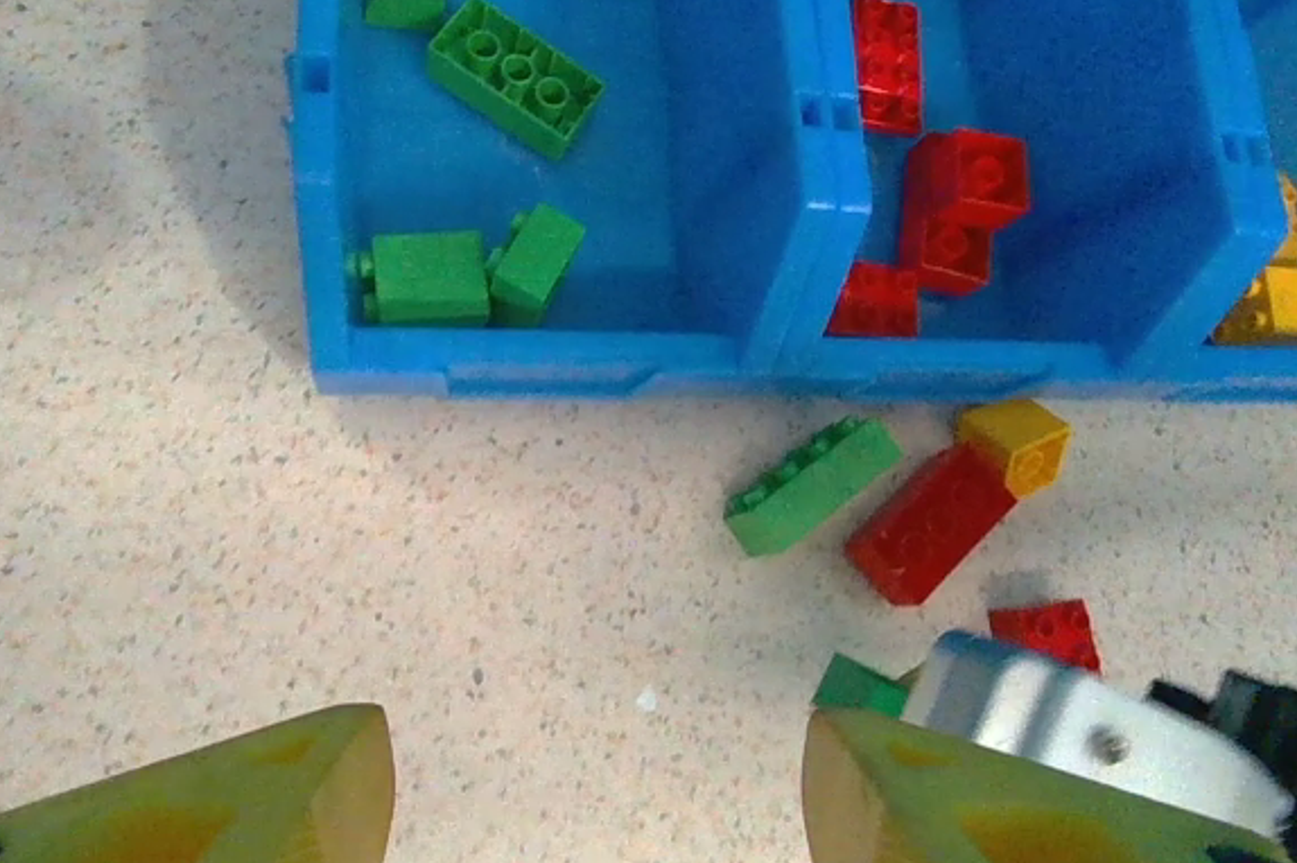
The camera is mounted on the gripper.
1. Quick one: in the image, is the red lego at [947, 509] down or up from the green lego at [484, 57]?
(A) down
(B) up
A
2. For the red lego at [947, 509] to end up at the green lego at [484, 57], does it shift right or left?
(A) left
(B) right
A
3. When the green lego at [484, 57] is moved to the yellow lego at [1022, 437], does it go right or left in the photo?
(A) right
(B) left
A
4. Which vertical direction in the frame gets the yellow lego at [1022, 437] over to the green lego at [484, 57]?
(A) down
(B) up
B
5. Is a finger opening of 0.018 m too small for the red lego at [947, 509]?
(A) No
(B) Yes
B
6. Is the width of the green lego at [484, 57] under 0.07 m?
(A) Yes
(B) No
A
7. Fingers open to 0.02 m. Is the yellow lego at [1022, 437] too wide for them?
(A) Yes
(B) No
A
